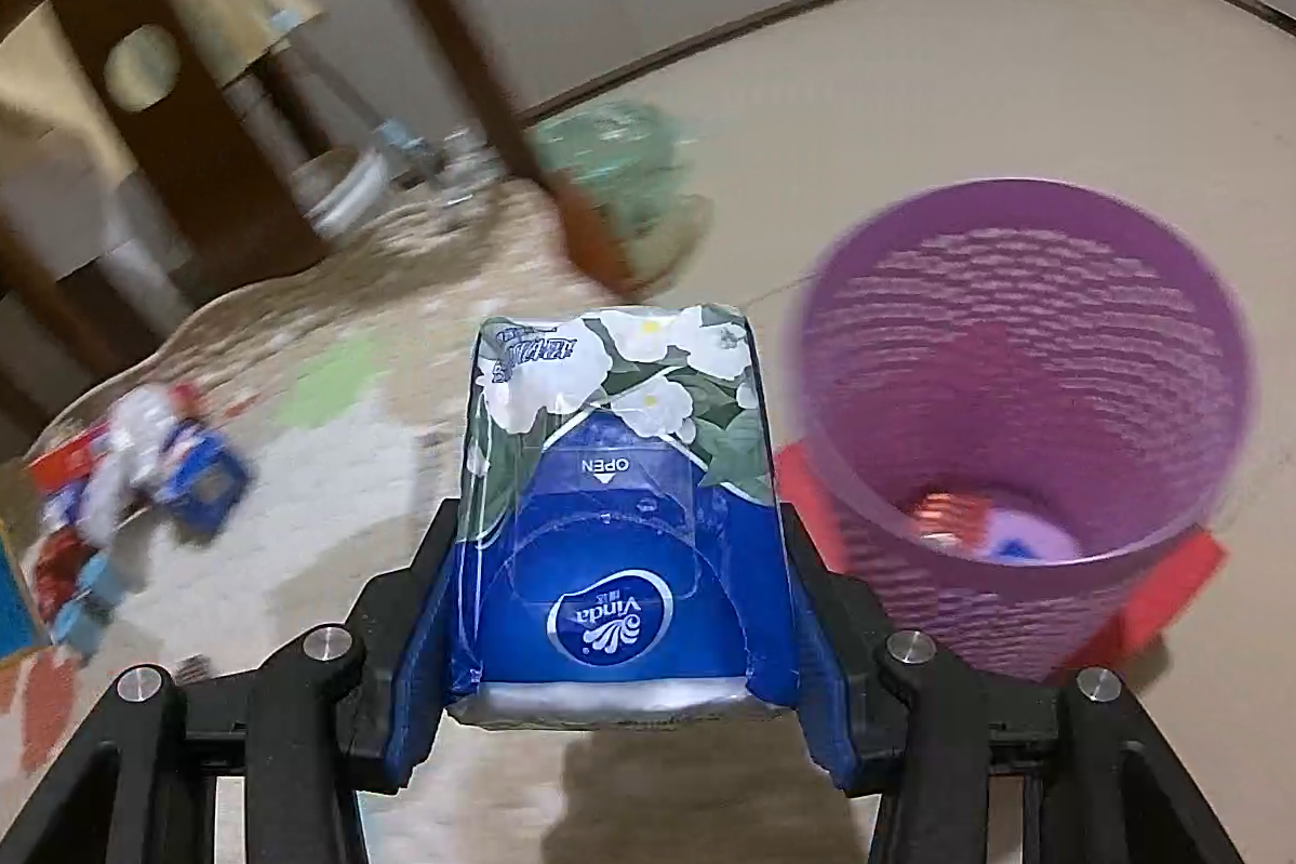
Q: gripper aperture needed for the blue Vinda tissue pack at [623, 566]? A rough figure will do. Tell me briefly.
A: 5 centimeters
Q: For the purple basket at [1018, 341] and the blue Vinda tissue pack at [623, 566], whose distance to the camera is larger? Tell me briefly.
A: My answer is the purple basket.
